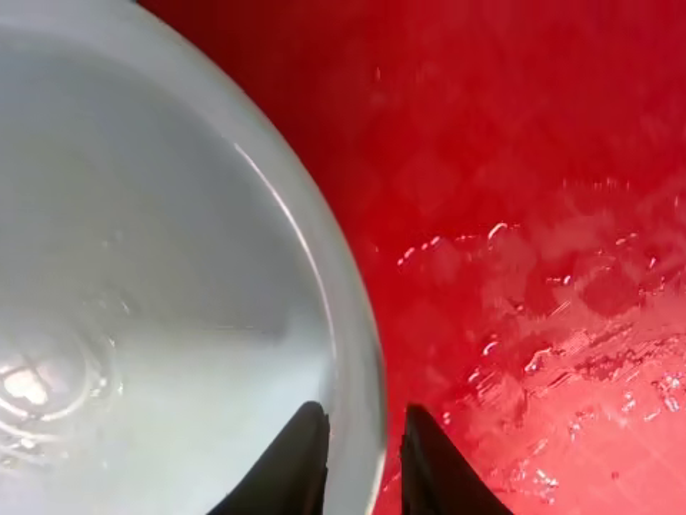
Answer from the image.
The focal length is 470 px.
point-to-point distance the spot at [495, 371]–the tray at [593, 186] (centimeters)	5
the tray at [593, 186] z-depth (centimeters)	10
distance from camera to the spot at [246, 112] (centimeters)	10
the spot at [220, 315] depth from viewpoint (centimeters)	11
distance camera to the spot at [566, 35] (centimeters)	9
